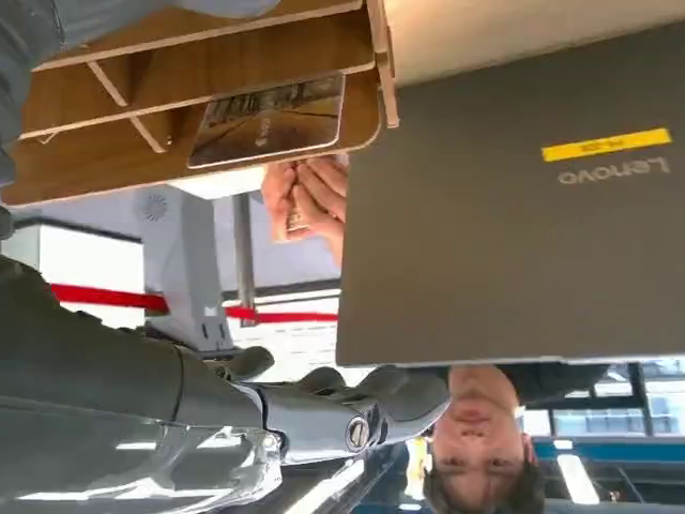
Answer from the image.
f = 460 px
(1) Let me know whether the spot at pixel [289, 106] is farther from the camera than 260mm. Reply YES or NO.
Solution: NO
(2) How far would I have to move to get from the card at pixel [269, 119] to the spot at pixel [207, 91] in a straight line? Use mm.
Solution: 31mm
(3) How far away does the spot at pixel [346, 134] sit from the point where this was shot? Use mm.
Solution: 189mm
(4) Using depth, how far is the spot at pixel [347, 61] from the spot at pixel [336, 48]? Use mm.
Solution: 7mm
